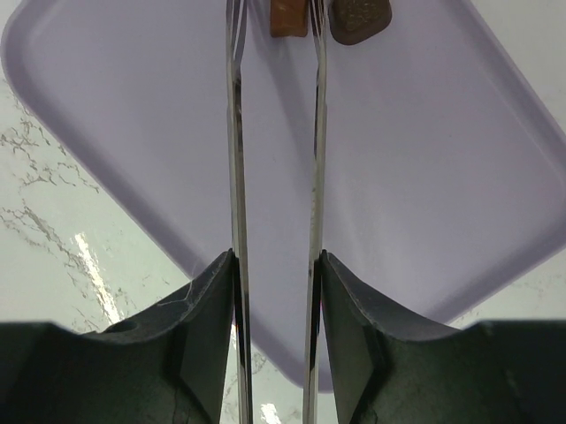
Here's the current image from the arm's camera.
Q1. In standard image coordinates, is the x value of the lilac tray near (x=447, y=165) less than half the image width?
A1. no

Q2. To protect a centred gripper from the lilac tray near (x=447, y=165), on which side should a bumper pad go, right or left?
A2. right

